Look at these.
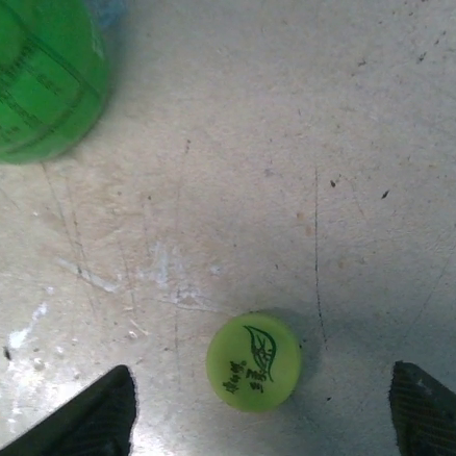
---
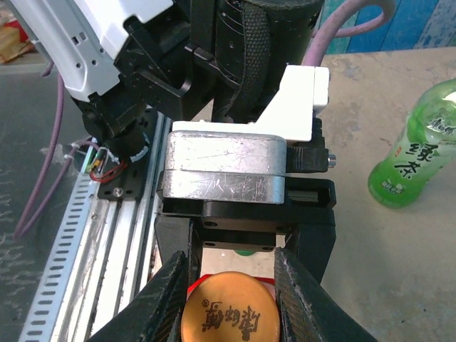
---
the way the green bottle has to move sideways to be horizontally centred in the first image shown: right.
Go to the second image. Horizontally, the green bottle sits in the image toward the right.
